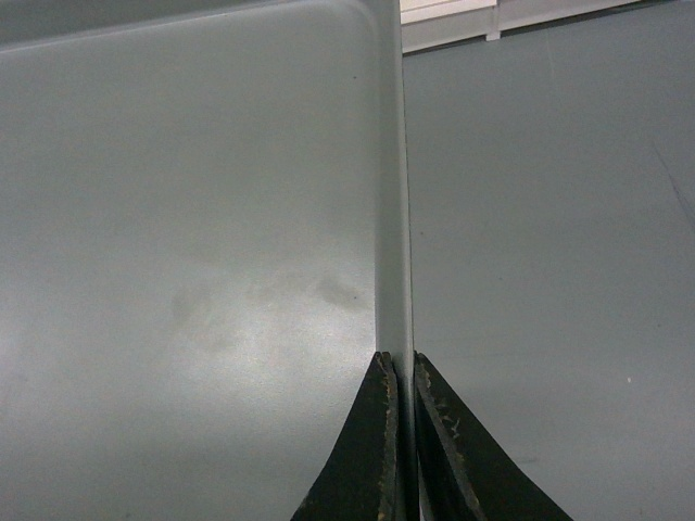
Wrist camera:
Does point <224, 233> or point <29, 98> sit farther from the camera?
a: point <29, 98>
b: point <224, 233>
a

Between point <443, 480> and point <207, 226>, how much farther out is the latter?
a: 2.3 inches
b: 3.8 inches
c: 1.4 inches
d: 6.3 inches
a

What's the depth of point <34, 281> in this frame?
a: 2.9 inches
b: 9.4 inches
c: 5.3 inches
c

